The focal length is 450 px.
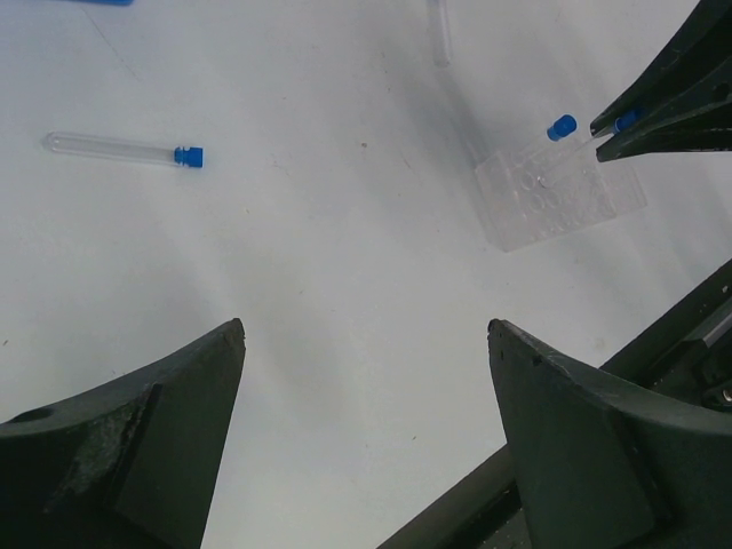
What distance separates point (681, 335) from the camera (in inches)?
16.79

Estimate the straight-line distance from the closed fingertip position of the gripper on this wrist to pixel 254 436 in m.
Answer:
0.16

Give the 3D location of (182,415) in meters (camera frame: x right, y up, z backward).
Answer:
(-0.042, -0.031, -0.101)

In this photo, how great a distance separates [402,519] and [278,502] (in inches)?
3.30

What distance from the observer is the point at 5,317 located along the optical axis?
0.24 meters

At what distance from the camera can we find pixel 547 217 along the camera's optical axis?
1.271 ft

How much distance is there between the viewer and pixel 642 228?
16.79 inches

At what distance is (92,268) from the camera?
0.26 metres

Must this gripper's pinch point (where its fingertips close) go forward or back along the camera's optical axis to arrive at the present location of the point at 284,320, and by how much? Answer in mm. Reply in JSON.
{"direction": "forward", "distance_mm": 143}

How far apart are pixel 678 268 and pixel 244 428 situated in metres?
0.42

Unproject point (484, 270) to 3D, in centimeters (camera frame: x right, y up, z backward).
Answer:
(9.1, 0.6, -35.4)

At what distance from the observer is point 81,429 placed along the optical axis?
66mm

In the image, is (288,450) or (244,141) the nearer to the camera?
(288,450)

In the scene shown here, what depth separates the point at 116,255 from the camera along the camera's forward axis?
267mm

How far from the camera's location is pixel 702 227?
1.499 ft

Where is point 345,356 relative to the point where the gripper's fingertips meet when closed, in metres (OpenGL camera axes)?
(-0.014, -0.035, -0.153)

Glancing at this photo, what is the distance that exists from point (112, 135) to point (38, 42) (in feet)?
0.24

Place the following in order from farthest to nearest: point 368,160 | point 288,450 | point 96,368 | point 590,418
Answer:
point 368,160
point 288,450
point 96,368
point 590,418

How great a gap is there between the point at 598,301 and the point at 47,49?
44.8 cm

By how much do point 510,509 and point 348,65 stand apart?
356mm

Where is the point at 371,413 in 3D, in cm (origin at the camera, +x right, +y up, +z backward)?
(0.1, -9.1, -30.0)

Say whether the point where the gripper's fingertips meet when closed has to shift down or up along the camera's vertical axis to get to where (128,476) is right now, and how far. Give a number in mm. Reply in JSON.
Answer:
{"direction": "down", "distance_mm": 18}

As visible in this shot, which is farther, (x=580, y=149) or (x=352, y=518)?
(x=580, y=149)

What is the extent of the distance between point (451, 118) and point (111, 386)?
0.35 m

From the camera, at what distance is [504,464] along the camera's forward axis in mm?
329

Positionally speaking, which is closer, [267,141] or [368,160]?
[267,141]

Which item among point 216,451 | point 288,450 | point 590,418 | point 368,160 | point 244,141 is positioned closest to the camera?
point 590,418
